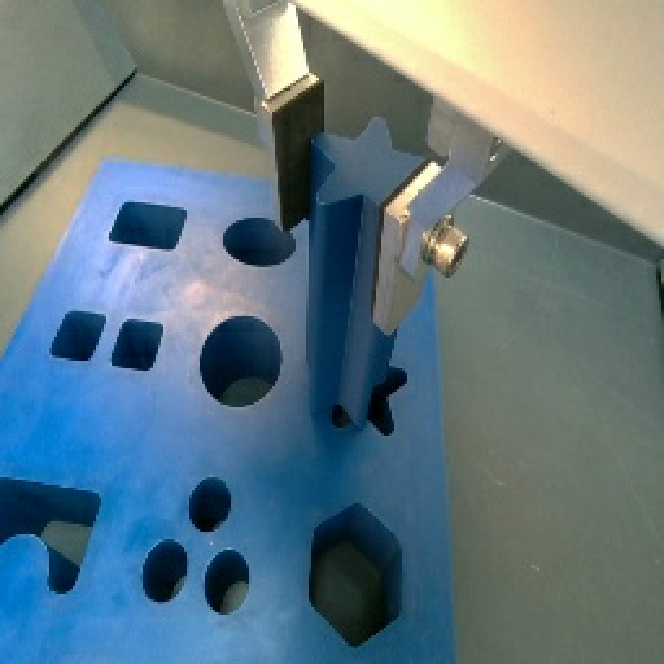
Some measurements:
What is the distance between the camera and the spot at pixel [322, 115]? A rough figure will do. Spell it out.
five inches
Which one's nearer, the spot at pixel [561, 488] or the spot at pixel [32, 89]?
the spot at pixel [561, 488]
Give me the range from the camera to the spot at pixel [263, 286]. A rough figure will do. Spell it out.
nine inches
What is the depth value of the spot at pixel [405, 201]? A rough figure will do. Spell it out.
four inches
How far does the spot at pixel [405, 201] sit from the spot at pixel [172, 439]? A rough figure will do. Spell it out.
six inches
